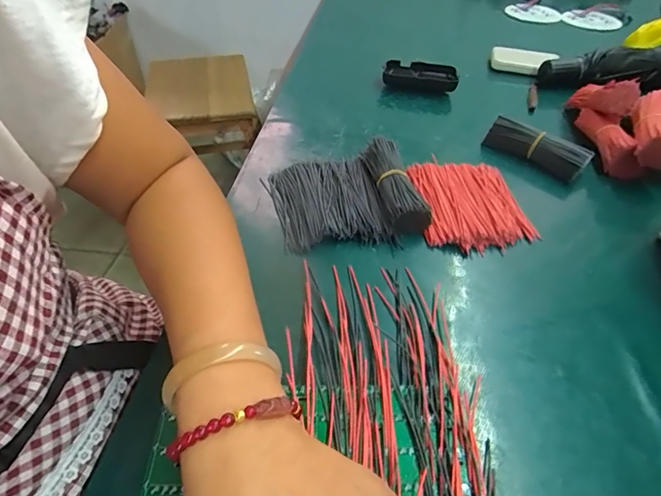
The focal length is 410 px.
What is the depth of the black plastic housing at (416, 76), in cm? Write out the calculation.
Edge pixels: (383, 72), (458, 81)
Actual size ≈ 11.5 cm
Size in pixels = √((458 − 383)² + (81 − 72)²) = 76 px
Depth = focal length × actual size / size in pixels = 410 × 11.5 / 76 = 62.0 cm
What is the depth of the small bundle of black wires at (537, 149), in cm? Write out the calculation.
Edge pixels: (491, 126), (584, 168)
Actual size ≈ 12.1 cm
Size in pixels = √((584 − 491)² + (168 − 126)²) = 102 px
Depth = focal length × actual size / size in pixels = 410 × 12.1 / 102 = 48.6 cm
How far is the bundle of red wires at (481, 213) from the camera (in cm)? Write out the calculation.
Edge pixels: (423, 234), (539, 234)
Actual size ≈ 11.9 cm
Size in pixels = 539 − 423 = 116 px
Depth = focal length × actual size / size in pixels = 410 × 11.9 / 116 = 42.1 cm
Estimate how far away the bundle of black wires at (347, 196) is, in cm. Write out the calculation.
Edge pixels: (286, 247), (426, 202)
Actual size ≈ 14.7 cm
Size in pixels = √((426 − 286)² + (247 − 202)²) = 147 px
Depth = focal length × actual size / size in pixels = 410 × 14.7 / 147 = 41.0 cm
